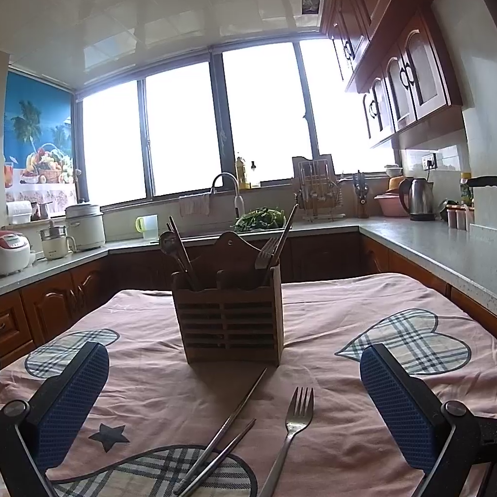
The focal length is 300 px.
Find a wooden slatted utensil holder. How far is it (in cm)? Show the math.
Pixel: (227, 321)
Edge pixels: (225, 233), (229, 360)
Size in the image = sqrt((229 - 225)^2 + (360 - 233)^2) = 127 px
Physical size ≈ 18.7 cm
Distance = focal length * physical size / size in the image = 300 * 18.7 / 127 = 44.2 cm
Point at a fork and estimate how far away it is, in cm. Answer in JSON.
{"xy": [301, 408], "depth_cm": 29.3}
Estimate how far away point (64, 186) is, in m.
2.23
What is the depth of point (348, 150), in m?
2.03
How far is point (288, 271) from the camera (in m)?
1.53
